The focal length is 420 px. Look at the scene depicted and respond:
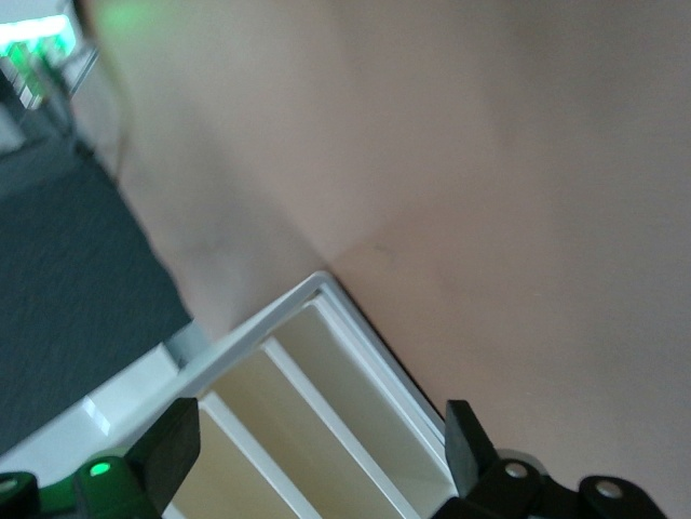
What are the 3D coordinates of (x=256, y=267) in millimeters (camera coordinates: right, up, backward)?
(-110, -4, -497)

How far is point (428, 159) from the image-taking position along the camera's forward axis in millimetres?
269

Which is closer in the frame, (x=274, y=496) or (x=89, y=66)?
(x=274, y=496)

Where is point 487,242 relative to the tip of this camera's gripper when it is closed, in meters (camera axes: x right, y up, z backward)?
(0.101, 0.076, -0.110)

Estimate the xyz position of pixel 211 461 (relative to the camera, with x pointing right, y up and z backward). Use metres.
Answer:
(-0.102, -0.146, -0.308)

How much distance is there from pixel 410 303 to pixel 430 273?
0.043 metres

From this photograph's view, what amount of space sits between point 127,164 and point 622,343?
0.607 m

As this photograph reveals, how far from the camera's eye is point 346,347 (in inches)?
16.16

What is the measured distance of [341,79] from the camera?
0.915 feet

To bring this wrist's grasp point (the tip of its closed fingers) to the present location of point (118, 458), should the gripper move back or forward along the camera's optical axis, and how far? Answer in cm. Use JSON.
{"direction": "back", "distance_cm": 5.5}

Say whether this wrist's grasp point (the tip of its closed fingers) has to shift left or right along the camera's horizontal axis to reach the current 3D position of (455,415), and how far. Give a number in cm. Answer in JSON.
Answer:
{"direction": "right", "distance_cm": 4.6}

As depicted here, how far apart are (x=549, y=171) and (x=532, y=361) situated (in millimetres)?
146

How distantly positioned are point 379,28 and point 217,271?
0.414m

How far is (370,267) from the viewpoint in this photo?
1.193 ft

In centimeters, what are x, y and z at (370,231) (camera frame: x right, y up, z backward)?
(1.8, 2.6, -34.0)

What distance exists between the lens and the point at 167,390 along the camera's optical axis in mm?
348

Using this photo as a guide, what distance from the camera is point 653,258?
0.214 meters

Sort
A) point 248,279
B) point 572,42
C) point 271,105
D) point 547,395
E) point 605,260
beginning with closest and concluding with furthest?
point 572,42 < point 605,260 < point 547,395 < point 271,105 < point 248,279

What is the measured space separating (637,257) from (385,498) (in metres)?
0.294

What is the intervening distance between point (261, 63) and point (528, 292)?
0.256m

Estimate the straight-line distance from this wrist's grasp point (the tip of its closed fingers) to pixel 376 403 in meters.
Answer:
0.276

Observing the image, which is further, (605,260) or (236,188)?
(236,188)

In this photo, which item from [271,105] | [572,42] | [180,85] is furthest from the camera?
[180,85]

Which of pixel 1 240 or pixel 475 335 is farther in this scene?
pixel 1 240

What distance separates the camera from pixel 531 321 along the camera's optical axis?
284 mm

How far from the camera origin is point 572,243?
0.237 meters

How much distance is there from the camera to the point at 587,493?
0.096 metres
